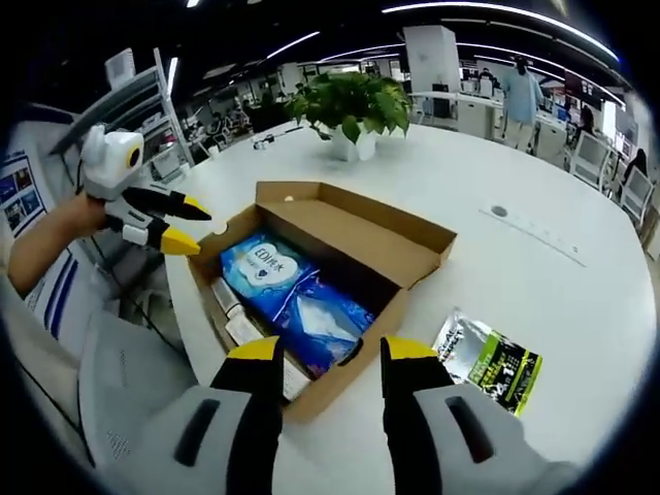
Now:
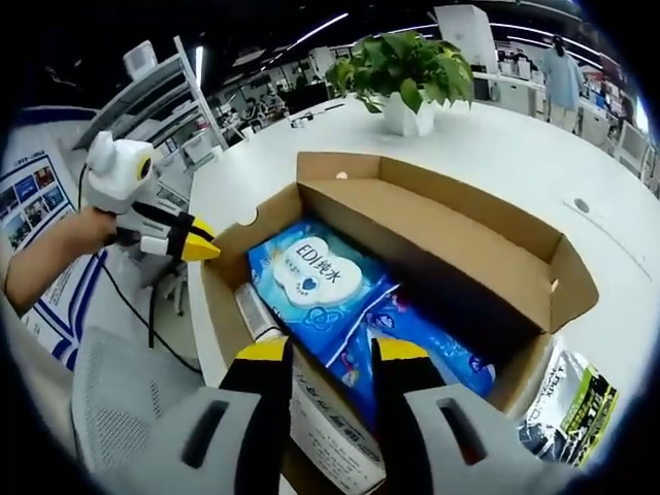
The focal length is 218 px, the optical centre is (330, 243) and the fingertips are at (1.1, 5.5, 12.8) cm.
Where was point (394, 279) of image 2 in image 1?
[317, 267]
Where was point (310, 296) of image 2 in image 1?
[263, 280]
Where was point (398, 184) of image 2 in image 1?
[332, 203]
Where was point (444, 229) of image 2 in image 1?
[353, 235]
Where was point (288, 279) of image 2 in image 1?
[249, 271]
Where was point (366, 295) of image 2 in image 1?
[299, 278]
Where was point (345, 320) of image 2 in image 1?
[285, 293]
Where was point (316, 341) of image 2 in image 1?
[265, 306]
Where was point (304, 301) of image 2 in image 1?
[259, 284]
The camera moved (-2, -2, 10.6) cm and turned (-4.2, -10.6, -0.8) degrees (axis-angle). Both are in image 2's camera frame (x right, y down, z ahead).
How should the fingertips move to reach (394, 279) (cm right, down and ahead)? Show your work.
Same point in image 1: (317, 267)
Lens distortion: too large to triangulate
Depth ≈ 17.7 cm
Right of the camera ≈ 5.4 cm
Down from the camera ≈ 3.0 cm
From the fingertips = (right, down, depth) - fingertips = (5.4, 3.0, 17.7) - (1.1, 5.5, 12.8) = (4.3, -2.5, 4.9) cm
Between the fingers? no
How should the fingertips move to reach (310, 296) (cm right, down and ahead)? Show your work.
Same point in image 1: (263, 280)
Lens distortion: small
Corrected for the turn = (263, 280) rotated by (4.2, 10.6, 0.8) degrees = (305, 262)
Disparity in y = 262 - 296 = -34 px
Pixels from centre = 262 - 243 = 19 px
Depth = (focal length · move down - pixels from centre · move ahead) / disparity = (218 · (-2) - 19 · 10.6) / (-34) = (-436 - 201.4) / (-34) = -637.4 / (-34) = 18.7 cm
Right of the camera = (x - centre x) · depth / focal length = (310 - 330) · 18.7 / 218 = -1.7 cm
Down from the camera = (y - centre y) · depth / focal length = (296 - 243) · 18.7 / 218 = 4.5 cm
From the fingertips = (right, down, depth) - fingertips = (-1.7, 4.5, 18.7) - (1.1, 5.5, 12.8) = (-2.8, -1.0, 5.9) cm
Between the fingers? no
